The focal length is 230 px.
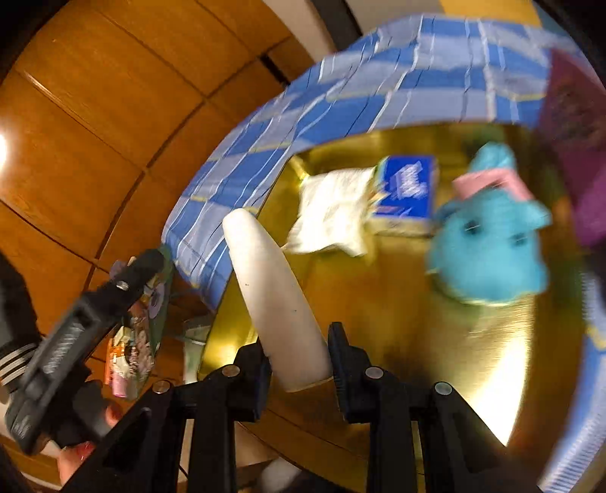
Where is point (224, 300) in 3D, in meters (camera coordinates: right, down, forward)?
(-0.073, 0.034, 0.212)

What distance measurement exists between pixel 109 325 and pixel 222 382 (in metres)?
0.085

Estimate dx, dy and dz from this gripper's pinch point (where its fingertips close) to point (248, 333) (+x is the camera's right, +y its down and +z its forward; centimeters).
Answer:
(-5.6, 3.5, 10.3)

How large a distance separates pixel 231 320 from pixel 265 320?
5.12 inches

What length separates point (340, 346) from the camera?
98 millimetres

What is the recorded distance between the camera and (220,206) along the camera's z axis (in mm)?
444

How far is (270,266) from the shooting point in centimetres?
11.2

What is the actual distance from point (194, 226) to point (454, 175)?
49.0 cm

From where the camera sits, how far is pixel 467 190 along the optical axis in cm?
13.8

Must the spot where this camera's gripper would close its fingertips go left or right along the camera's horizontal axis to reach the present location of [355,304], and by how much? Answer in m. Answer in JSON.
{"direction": "right", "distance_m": 0.043}

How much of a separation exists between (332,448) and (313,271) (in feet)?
0.530

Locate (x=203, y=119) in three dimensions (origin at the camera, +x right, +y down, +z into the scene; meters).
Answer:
(-0.398, -0.598, 0.759)

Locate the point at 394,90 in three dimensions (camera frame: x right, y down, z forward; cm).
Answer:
(16.4, -30.6, 29.8)

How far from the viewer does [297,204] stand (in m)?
0.281

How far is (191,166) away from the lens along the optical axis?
788 mm

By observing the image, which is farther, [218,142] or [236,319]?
[218,142]

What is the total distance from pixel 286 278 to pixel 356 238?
0.094 meters

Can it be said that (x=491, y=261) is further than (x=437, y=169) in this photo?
No

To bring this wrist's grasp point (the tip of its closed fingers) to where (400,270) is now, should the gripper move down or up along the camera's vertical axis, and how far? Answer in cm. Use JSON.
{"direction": "up", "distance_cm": 3.2}

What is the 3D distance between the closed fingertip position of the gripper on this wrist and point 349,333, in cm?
6.4

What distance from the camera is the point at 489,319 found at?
118mm

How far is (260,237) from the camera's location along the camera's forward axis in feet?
0.395

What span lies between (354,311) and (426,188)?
4.53 inches

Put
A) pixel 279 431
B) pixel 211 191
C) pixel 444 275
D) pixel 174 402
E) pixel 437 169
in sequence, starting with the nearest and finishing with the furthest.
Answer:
pixel 174 402 < pixel 444 275 < pixel 279 431 < pixel 437 169 < pixel 211 191

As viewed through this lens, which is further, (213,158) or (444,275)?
(213,158)

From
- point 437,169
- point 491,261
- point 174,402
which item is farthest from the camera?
point 437,169

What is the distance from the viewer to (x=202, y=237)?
42.4cm
